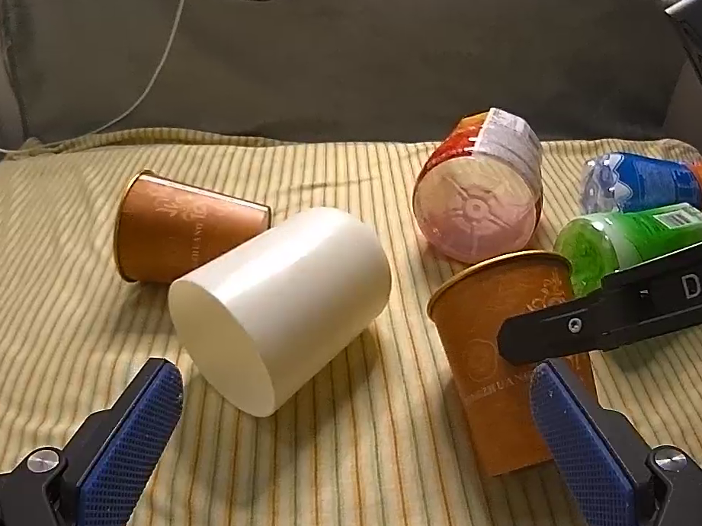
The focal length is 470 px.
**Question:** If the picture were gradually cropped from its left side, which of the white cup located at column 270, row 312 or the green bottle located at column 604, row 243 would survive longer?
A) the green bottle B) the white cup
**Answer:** A

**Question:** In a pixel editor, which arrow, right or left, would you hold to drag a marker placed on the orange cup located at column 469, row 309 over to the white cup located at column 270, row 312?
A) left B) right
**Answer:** A

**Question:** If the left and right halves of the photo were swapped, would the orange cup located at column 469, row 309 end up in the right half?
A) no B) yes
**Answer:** A

